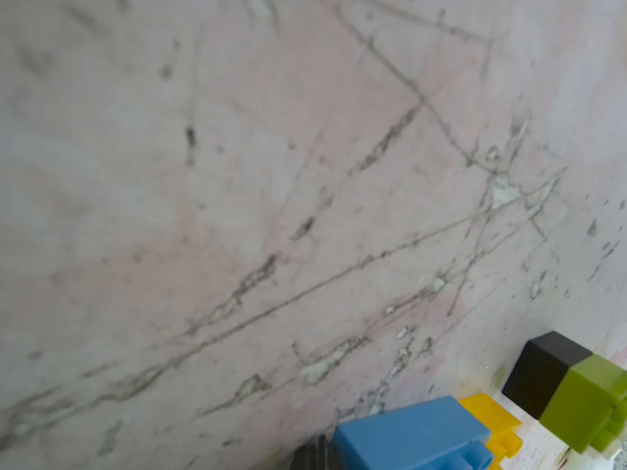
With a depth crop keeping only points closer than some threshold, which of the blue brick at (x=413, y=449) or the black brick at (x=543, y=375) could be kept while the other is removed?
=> the blue brick
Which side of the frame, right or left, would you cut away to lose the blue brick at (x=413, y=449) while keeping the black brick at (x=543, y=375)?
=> left
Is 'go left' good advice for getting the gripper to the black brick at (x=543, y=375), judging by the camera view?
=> no
